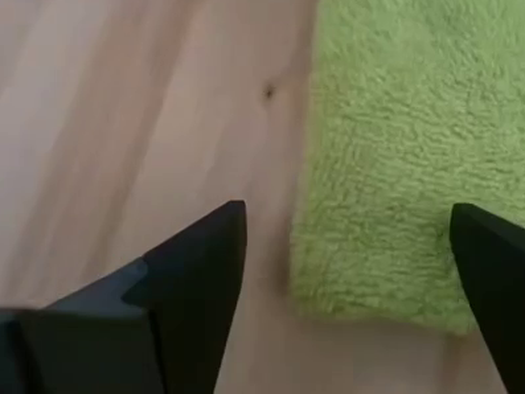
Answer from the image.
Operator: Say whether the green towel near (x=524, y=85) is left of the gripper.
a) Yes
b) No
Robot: b
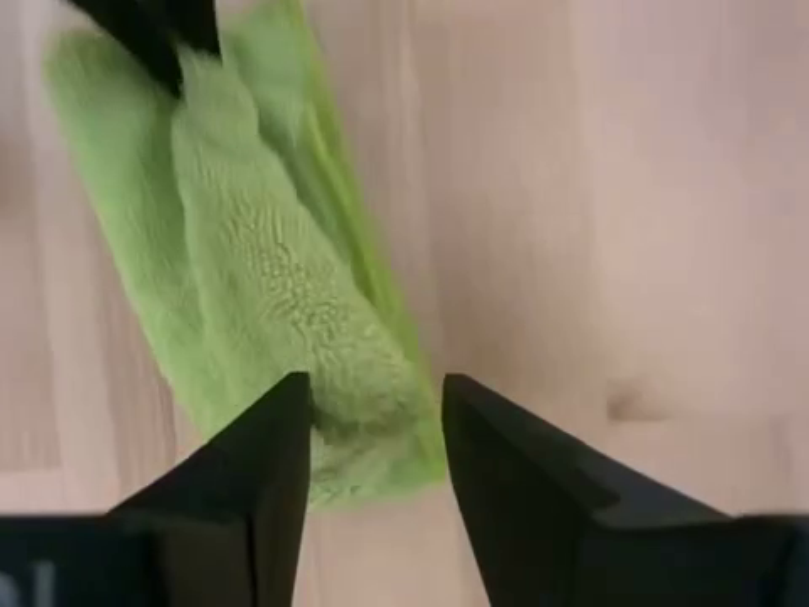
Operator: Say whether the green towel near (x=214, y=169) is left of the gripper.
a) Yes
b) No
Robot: a
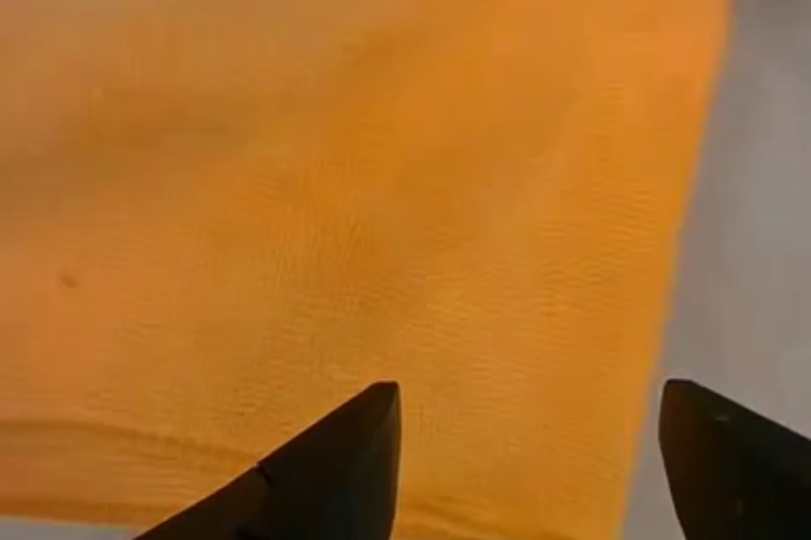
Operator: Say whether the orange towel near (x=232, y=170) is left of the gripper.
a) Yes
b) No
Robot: a
